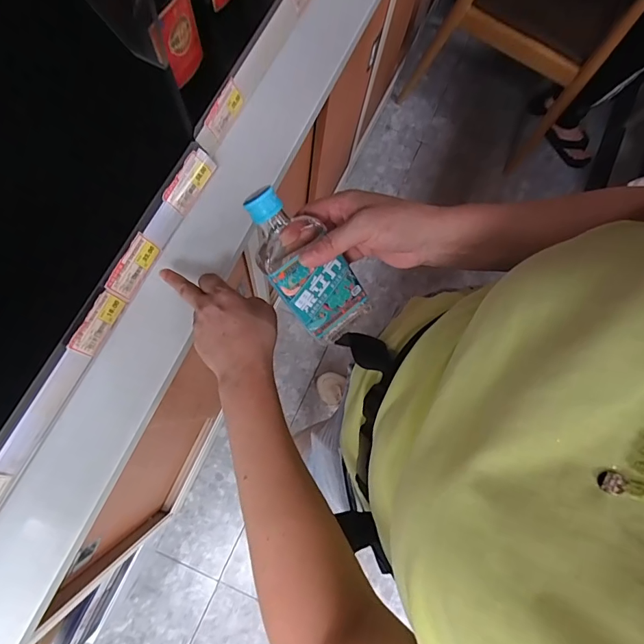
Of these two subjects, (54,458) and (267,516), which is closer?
(267,516)

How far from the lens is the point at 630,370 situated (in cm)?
16.7

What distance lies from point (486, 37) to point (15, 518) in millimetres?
1478

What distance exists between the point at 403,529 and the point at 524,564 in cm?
6.3

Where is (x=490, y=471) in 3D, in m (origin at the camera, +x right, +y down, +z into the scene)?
(0.076, 0.067, 0.181)

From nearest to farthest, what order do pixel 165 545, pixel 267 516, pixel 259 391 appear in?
pixel 267 516 < pixel 259 391 < pixel 165 545

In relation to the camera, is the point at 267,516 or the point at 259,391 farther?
the point at 259,391

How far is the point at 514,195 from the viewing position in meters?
1.513

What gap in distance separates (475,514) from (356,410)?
0.201 meters

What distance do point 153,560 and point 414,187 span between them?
4.931ft

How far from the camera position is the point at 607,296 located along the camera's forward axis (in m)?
0.188

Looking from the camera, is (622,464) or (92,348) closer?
(622,464)

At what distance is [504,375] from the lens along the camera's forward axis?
19.9cm

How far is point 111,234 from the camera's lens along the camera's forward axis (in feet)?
1.717

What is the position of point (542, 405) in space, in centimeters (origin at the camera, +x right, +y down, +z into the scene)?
(9.9, 3.8, 18.0)

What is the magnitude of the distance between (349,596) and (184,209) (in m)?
0.430

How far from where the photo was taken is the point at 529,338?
0.201 meters

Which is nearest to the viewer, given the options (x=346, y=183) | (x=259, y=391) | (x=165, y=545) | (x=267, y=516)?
(x=267, y=516)

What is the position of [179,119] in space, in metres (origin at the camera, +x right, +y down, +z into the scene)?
(-0.160, -0.227, 0.449)

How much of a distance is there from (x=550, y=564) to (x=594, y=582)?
14mm

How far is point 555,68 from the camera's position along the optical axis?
3.780ft

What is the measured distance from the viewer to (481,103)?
1565 millimetres

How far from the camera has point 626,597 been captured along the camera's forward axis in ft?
0.428
